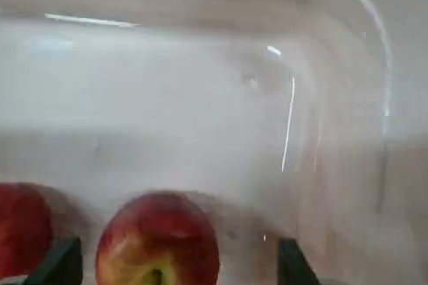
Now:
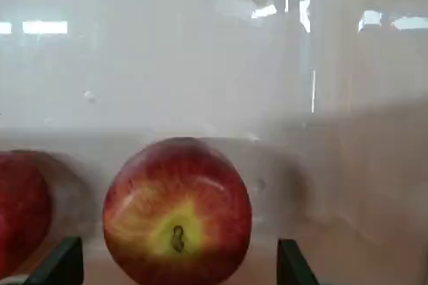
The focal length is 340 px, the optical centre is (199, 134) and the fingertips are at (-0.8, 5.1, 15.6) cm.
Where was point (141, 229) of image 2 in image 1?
[127, 270]
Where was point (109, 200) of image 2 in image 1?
[103, 243]
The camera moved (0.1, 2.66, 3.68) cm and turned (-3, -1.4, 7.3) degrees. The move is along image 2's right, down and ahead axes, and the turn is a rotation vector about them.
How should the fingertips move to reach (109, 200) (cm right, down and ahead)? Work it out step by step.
Match in image 1: (103, 243)
Lens distortion: small
Corrected for the turn = (103, 243) rotated by (3, 1.4, -7.3) degrees = (126, 234)
Shift in y = 234 - 200 = 34 px
Pixels from centre = 234 - 134 = 100 px
Depth = (focal length × move down - pixels from centre × move ahead) / shift = (340 × 2.66 - 100 × 3.68) / 34 = (904.4 - 368) / 34 = 536.4 / 34 = 15.8 cm
Right of the camera = (x - centre x) × depth / focal length = (109 - 199) × 15.8 / 340 = -4.2 cm
Down from the camera = (y - centre y) × depth / focal length = (200 - 134) × 15.8 / 340 = 3.1 cm
From the fingertips = (right, down, depth) - fingertips = (-4.2, 3.1, 15.8) - (-0.8, 5.1, 15.6) = (-3.4, -2.0, 0.2) cm
Between the fingers? no
